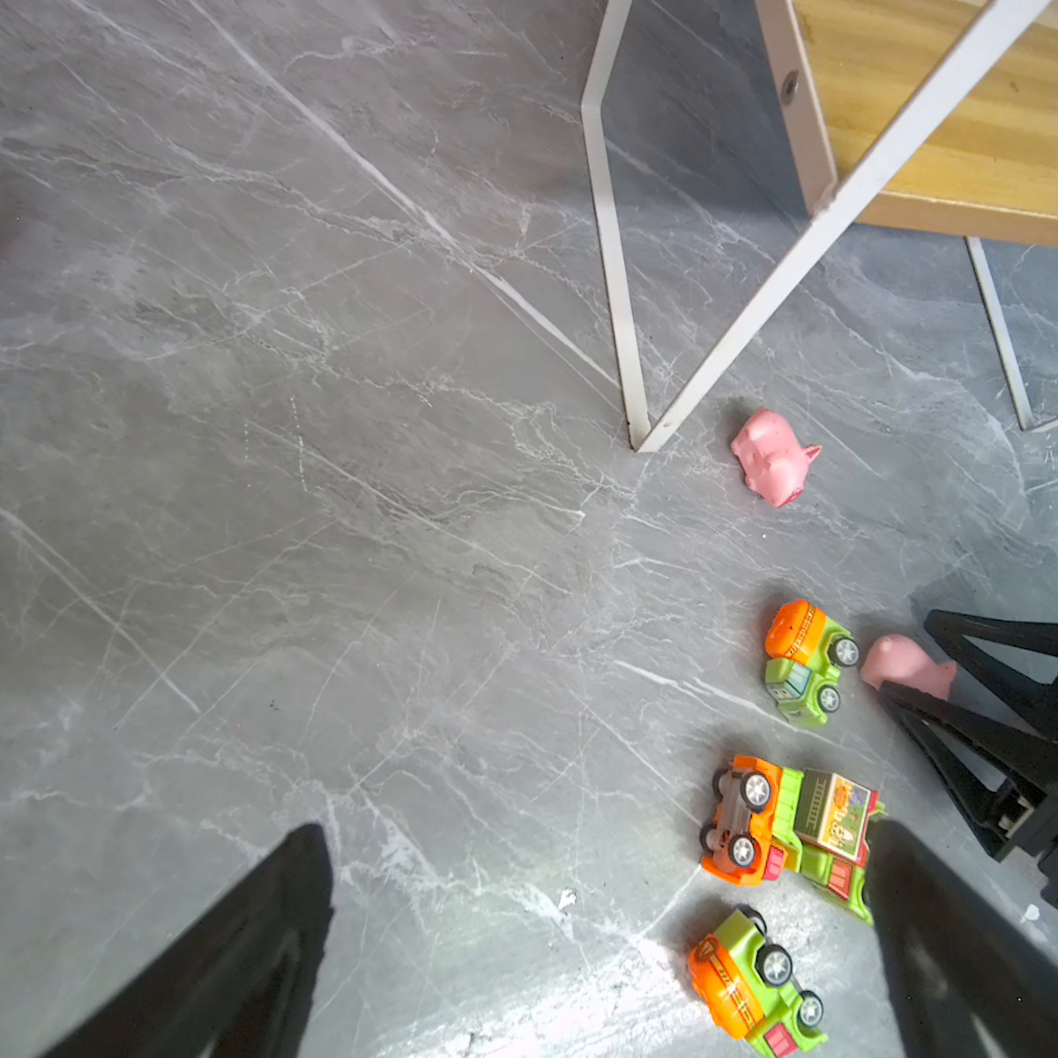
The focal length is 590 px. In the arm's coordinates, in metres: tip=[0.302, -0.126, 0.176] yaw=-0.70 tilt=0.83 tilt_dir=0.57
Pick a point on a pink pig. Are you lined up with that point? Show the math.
Pink pig: pixel (905, 665)
Where the gripper would land if lowered straight down: (481, 775)
Error right in the image: about 0.204 m
Error up in the image: about 0.045 m
Image right, in the arm's axes = (cos(yaw), sin(yaw)) = (cos(-0.70), sin(-0.70)) = (0.765, -0.644)
Image up, in the arm's axes = (-sin(yaw), cos(yaw)) = (0.644, 0.765)
Move = error right * image right + error up * image up = 0.204 * (0.765, -0.644) + 0.045 * (0.644, 0.765) = (0.185, -0.097) m
New position = tip + move = (0.302, -0.126) + (0.185, -0.097) = (0.487, -0.223) m
Length of the move = sqrt(0.185^2 + (-0.097)^2) = 0.209 m
Lined up (within 0.02 m)? 0.209 >= 0.02, so no
